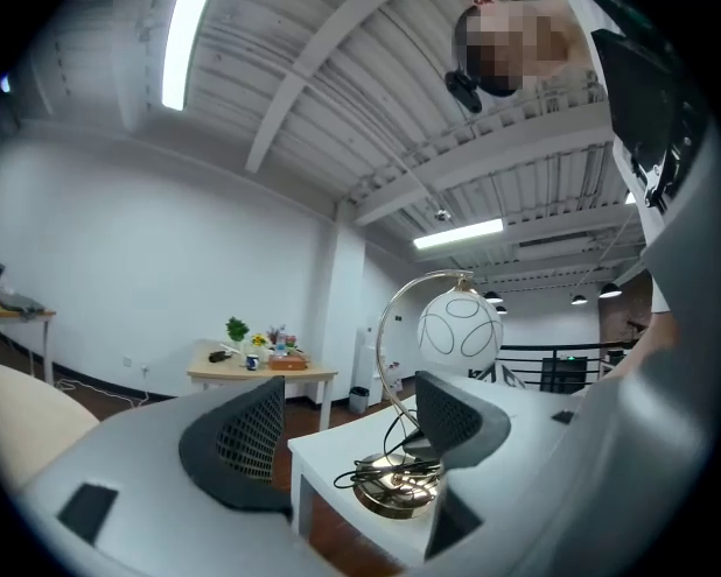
**Depth estimate for the point at (229, 356), please. I need it in cm. Tell me briefly.**
About 108 centimetres from the camera.

**Need depth of the point at (464, 232) from the camera. I need it in cm. Tell me briefly.**
210 centimetres.

**At what distance from the camera does the point at (350, 305) appear (cm)? Tell me briefly.**
245 centimetres, roughly.

**Which is the far one, the point at (489, 260) or the point at (235, 343)? Tell me briefly.**
My answer is the point at (489, 260).

**What is the distance between the point at (489, 260) and the point at (312, 246), measured point to point (cm)? Tell me briefly.**
My estimate is 449 centimetres.

**So how far away from us is the point at (294, 140) in this picture (cm)? Tell me briefly.**
157 centimetres from the camera.

